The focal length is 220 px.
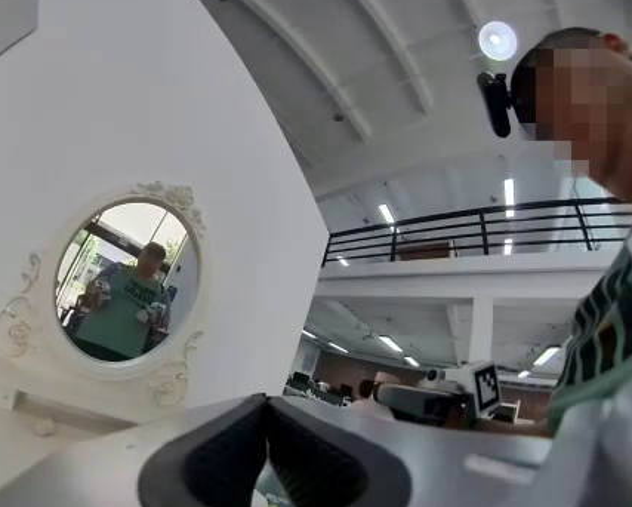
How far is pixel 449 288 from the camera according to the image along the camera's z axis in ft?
8.496

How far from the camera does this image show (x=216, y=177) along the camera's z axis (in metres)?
0.856

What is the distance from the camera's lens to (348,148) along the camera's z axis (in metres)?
5.297

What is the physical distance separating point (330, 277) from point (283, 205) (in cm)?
259.0

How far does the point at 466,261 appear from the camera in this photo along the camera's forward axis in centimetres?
260.8

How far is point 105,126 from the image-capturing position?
508 mm

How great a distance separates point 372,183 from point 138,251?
487.9 centimetres

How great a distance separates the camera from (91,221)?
474 mm

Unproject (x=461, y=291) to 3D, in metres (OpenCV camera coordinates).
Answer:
(1.704, 0.387, 2.491)

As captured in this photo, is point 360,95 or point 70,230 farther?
point 360,95

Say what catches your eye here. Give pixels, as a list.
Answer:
- oval mirror (128, 279)

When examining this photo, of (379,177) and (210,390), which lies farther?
(379,177)

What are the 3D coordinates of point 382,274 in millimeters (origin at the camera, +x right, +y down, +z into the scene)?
(921, 282, 3127)

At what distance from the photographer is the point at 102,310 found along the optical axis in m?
0.473

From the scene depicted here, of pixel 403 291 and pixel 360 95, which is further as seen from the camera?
pixel 360 95

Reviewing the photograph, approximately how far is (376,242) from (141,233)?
3637mm

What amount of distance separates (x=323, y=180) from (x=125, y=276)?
5272 millimetres

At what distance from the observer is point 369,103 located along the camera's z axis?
14.635 feet
